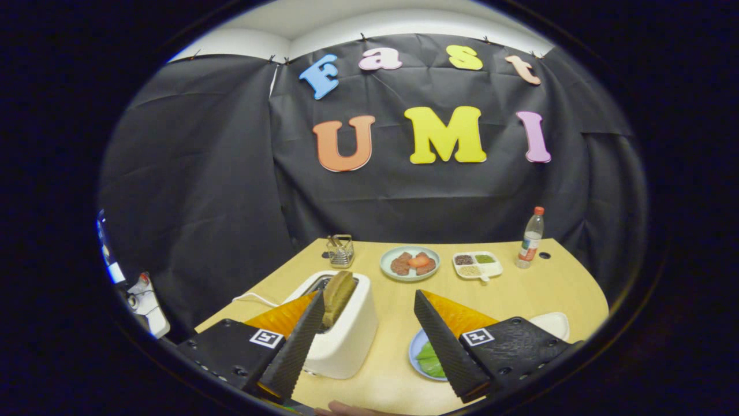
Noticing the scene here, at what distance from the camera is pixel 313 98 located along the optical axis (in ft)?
2.597

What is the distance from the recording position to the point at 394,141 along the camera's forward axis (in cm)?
78.1

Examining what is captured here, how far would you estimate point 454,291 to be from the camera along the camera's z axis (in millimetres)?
435

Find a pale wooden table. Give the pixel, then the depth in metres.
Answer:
[519,289], 0.362 metres

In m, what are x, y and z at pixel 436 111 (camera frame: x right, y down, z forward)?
(0.278, -0.525, 0.690)

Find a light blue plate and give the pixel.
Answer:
(414, 351)

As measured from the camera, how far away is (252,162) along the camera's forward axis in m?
0.778

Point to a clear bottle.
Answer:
(531, 238)

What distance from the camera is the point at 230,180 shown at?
683mm

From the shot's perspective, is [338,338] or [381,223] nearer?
[338,338]

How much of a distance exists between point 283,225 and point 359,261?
1.877ft

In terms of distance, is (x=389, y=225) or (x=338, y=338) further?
(x=389, y=225)

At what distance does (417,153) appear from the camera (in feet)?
2.539

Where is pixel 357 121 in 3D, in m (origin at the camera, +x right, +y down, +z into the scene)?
(-0.085, -0.497, 0.788)

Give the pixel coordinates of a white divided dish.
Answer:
[477, 265]

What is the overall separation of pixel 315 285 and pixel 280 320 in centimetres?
21.7

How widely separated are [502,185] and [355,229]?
2.476 ft

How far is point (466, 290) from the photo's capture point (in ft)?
1.403

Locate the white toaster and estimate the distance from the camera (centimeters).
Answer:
[346, 332], 18.0 centimeters

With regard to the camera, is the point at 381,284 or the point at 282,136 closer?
the point at 381,284

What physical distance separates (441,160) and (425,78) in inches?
19.62

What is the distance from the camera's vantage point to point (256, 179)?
816 mm

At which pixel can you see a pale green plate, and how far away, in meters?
(409,263), 0.578 meters
